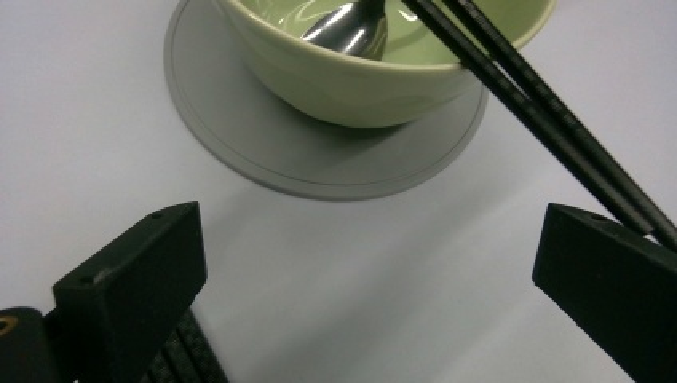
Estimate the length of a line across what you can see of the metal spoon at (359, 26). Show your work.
Real span ≈ 2.8 cm
Edges: (322, 19), (387, 32)
Apparent span = √((387 - 322)² + (32 - 19)²) = 66 px
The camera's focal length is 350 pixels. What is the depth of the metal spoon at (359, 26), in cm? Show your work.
Distance from the camera = focal length × real span / apparent span = 350 × 2.8 / 66 = 14.8 cm
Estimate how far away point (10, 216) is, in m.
0.13
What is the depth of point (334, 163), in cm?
15.1
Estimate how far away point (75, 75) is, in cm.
15.6
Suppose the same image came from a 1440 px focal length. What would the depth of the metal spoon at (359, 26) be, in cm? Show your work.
Distance from the camera = focal length × real span / apparent span = 1440 × 2.8 / 66 = 61.1 cm
